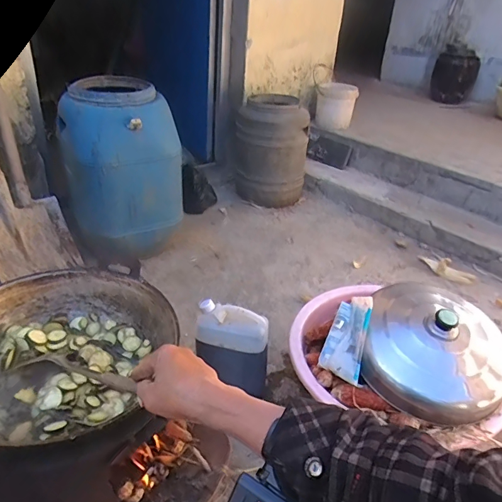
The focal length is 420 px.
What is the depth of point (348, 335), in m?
0.832
